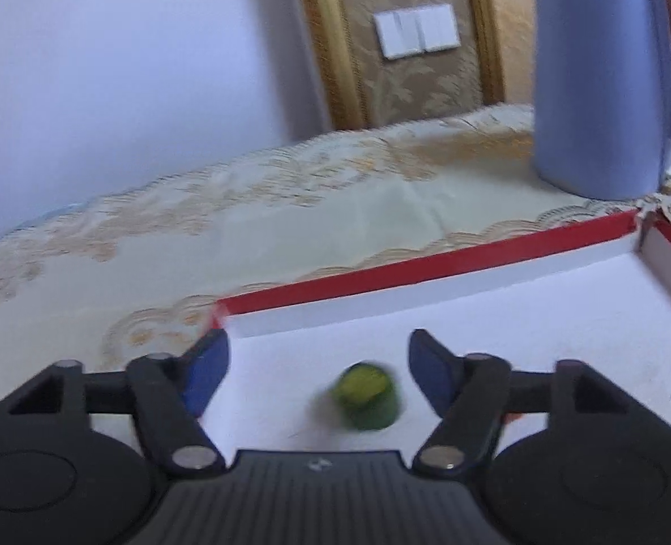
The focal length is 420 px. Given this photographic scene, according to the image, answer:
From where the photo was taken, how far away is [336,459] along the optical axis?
64 millimetres

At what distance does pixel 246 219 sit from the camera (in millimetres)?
431

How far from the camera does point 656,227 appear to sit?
0.240 m

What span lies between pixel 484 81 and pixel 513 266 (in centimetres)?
72.4

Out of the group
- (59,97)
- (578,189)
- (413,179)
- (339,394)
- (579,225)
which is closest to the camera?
(339,394)

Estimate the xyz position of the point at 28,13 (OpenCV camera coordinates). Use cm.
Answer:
(-63.3, -51.7, 57.2)

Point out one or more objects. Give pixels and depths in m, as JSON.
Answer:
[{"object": "desk", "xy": [274, 210], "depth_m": 0.430}, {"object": "red box", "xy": [444, 264], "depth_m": 0.265}, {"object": "green cucumber chunk", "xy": [368, 395], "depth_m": 0.195}]

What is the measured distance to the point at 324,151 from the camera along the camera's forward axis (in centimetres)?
54.1

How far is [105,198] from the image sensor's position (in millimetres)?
595

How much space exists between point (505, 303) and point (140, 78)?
0.803 metres

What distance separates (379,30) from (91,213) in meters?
0.610

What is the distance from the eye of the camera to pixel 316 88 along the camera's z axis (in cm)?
79.8

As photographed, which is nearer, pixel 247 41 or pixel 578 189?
pixel 578 189

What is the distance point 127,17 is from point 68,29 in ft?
0.439

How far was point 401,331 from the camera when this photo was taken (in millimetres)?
263

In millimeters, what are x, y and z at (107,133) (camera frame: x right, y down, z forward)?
(-482, -285, 765)

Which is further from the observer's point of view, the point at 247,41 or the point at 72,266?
the point at 247,41

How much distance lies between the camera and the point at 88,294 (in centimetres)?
37.9
